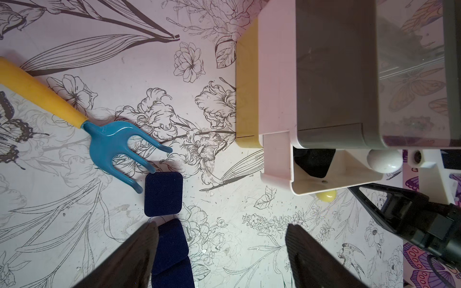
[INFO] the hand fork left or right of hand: left
